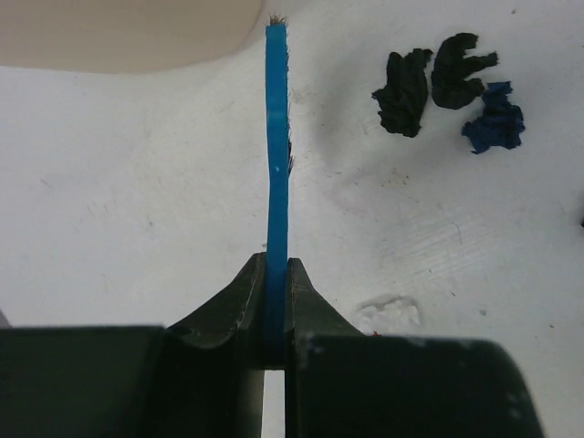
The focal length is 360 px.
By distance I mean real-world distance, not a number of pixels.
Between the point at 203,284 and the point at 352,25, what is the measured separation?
0.860ft

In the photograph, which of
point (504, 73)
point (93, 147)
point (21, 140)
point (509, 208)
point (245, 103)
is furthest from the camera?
point (21, 140)

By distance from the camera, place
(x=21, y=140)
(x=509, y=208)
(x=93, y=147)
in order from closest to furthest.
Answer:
1. (x=509, y=208)
2. (x=93, y=147)
3. (x=21, y=140)

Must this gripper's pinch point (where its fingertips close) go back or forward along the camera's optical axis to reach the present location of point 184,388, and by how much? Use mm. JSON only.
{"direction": "back", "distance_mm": 99}

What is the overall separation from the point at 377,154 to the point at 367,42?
0.080m

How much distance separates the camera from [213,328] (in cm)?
7.7

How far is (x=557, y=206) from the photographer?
0.247 metres

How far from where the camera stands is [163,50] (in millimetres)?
261

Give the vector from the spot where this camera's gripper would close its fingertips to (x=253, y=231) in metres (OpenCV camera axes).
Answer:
(-0.028, -0.010, 0.175)

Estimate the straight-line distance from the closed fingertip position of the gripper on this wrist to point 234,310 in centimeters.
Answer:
6.0

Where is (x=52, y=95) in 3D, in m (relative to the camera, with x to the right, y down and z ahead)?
(-0.234, -0.126, 0.350)

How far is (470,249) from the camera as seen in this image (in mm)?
273

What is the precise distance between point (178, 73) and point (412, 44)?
7.46 inches

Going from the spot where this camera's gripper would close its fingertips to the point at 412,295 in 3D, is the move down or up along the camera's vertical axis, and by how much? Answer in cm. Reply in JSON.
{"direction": "down", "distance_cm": 4.2}

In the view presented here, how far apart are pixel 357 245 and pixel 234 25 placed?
7.75 inches

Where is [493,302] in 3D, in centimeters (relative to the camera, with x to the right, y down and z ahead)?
(15.9, 6.2, 27.8)

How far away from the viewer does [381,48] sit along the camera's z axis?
253 millimetres

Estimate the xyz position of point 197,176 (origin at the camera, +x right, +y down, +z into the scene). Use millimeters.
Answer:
(-84, -42, 326)

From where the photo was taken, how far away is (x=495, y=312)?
11.01 inches

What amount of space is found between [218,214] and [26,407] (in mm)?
303

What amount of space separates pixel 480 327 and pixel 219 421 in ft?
0.911

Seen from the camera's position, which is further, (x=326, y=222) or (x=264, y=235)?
(x=264, y=235)

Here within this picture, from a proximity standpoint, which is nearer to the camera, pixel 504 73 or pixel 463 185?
pixel 504 73

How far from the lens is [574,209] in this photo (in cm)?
24.5

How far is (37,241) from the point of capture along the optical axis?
0.412 meters

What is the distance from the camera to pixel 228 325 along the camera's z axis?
80 millimetres
